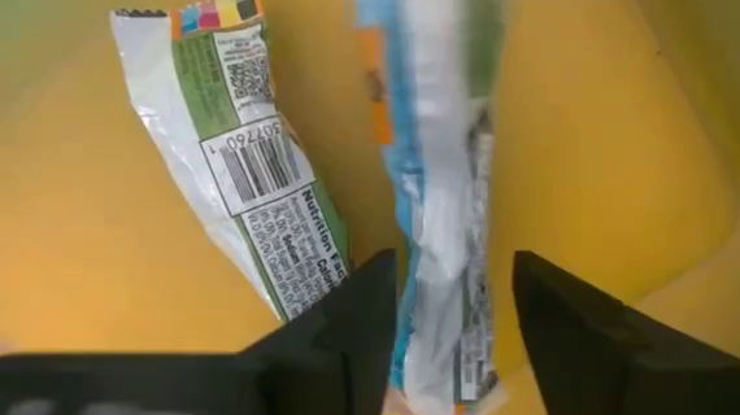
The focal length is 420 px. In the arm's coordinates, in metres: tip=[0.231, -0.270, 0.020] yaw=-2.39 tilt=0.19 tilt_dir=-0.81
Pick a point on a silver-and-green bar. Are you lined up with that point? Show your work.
Silver-and-green bar: at (240, 160)
Going straight down, the gripper lands at: (455, 278)
Error right in the picture ≈ -0.053 m
Error up in the picture ≈ 0.031 m
Picture right, in the arm's axes = (cos(yaw), sin(yaw)) = (cos(-2.39), sin(-2.39)) = (-0.731, -0.683)
Picture up, in the arm's axes = (-sin(yaw), cos(yaw)) = (0.683, -0.731)
Move = error right * picture right + error up * picture up = -0.053 * (-0.731, -0.683) + 0.031 * (0.683, -0.731) = (0.060, 0.014) m
Target = tip + move = (0.231, -0.270) + (0.060, 0.014) = (0.291, -0.256) m
Length of the move = sqrt(0.060^2 + 0.014^2) = 0.062 m
Lined up (within 0.02 m)? 0.062 >= 0.02, so no
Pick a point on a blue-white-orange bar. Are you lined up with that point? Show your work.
Blue-white-orange bar: at (435, 173)
Going straight down, the gripper lands at: (455, 278)
Error right in the picture ≈ -0.006 m
Error up in the picture ≈ 0.027 m
Picture right, in the arm's axes = (cos(yaw), sin(yaw)) = (cos(-2.39), sin(-2.39)) = (-0.731, -0.683)
Picture up, in the arm's axes = (-sin(yaw), cos(yaw)) = (0.683, -0.731)
Move = error right * picture right + error up * picture up = -0.006 * (-0.731, -0.683) + 0.027 * (0.683, -0.731) = (0.023, -0.016) m
Target = tip + move = (0.231, -0.270) + (0.023, -0.016) = (0.254, -0.286) m
Length of the move = sqrt(0.023^2 + (-0.016)^2) = 0.028 m
Lined up (within 0.02 m)? 0.028 >= 0.02, so no
